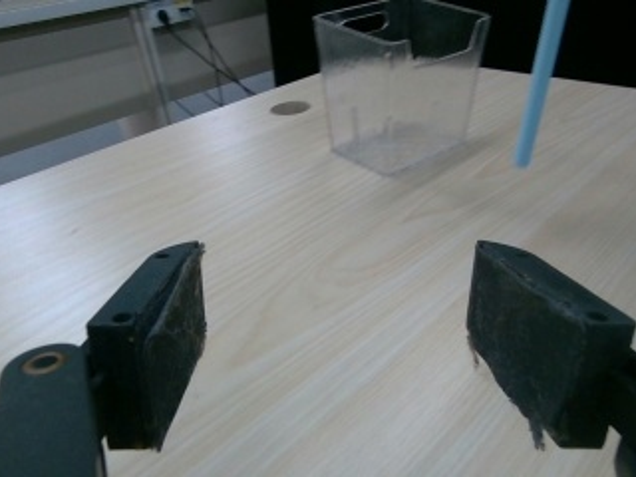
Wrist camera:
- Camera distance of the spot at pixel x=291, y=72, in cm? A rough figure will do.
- about 144 cm
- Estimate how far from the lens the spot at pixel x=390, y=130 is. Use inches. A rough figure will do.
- about 13 in
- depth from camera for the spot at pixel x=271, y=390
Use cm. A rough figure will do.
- about 20 cm
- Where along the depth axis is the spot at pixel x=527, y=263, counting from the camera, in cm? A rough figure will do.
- about 9 cm
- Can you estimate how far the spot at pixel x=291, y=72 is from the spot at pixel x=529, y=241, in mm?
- about 1306 mm
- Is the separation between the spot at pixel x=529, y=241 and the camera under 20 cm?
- nope
